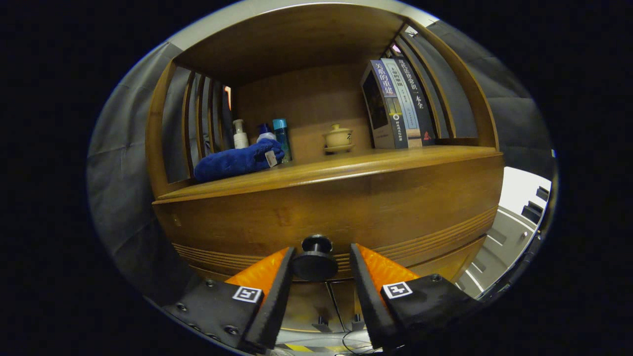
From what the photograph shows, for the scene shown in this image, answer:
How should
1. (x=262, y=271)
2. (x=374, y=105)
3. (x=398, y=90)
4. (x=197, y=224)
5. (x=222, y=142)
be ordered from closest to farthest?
(x=262, y=271)
(x=197, y=224)
(x=398, y=90)
(x=374, y=105)
(x=222, y=142)

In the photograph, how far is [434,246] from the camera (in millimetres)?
142

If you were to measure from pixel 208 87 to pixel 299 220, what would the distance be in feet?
1.680

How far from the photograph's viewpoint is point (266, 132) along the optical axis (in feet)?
1.520

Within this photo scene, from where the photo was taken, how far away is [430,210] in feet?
0.452

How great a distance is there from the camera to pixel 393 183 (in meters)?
0.139

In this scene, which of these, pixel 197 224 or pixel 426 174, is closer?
pixel 426 174

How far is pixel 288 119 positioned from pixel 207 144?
27.5 cm

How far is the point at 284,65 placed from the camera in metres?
0.420

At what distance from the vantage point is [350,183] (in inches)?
5.57

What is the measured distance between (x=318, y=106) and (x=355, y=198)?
45.5cm

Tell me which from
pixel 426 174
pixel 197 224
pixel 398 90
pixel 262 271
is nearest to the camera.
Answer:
pixel 262 271

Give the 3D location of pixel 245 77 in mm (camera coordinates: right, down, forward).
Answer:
(-261, -421, 436)

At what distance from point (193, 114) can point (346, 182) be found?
41.5cm

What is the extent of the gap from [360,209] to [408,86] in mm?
337

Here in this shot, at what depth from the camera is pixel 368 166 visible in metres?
0.146

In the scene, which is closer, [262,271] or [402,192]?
[262,271]

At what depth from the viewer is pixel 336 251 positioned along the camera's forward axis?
0.495ft

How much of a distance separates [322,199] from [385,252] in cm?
10.1

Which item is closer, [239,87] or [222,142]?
[222,142]

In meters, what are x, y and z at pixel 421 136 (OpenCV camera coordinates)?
(0.223, -0.106, 0.284)

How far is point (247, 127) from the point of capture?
1.691 ft

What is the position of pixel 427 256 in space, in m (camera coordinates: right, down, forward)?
(0.139, 0.112, 0.143)
